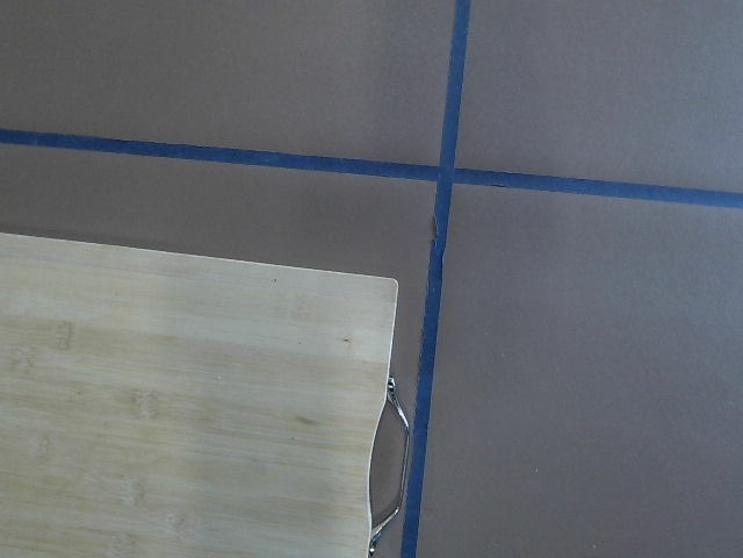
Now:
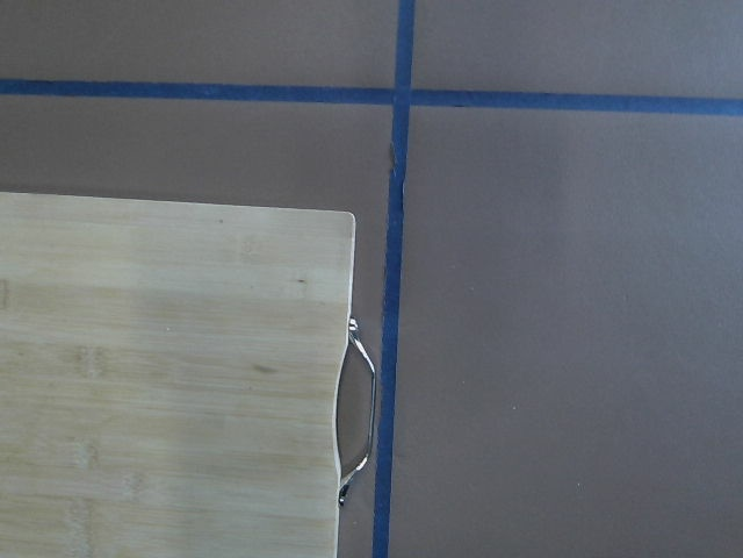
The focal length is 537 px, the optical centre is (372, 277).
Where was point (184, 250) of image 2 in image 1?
[238, 305]
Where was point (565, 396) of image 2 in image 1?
[586, 461]
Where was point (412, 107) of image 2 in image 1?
[454, 184]
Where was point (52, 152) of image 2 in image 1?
[121, 207]
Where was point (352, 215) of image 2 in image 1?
[396, 282]
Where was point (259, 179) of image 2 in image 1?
[310, 242]
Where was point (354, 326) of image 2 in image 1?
[392, 384]
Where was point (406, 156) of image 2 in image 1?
[447, 229]
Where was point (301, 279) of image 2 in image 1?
[346, 338]
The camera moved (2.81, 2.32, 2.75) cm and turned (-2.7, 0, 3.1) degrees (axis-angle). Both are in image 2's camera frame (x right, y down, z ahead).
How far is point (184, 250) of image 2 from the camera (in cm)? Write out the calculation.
In image 1: (238, 305)
Lens distortion: small
Corrected for the turn = (238, 305) rotated by (2.7, 0, -3.1) degrees = (239, 287)
Shift in x = 239 - 184 = 55 px
Pixels from centre = 239 - 372 = -133 px
Depth = (focal length * move right - pixels from centre * move ahead) / shift = (537 * 2.81 - (-133) * 2.75) / 55 = (1508.97 - (-365.75)) / 55 = 1874.72 / 55 = 34.1 cm
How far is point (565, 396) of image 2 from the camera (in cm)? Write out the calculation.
In image 1: (586, 461)
Lens distortion: small
Corrected for the turn = (586, 461) rotated by (2.7, 0, -3.1) degrees = (592, 422)
Shift in x = 592 - 565 = 27 px
Pixels from centre = 592 - 372 = 220 px
Depth = (focal length * move right - pixels from centre * move ahead) / shift = (537 * 2.81 - 220 * 2.75) / 27 = (1508.97 - 605) / 27 = 903.97 / 27 = 33.5 cm
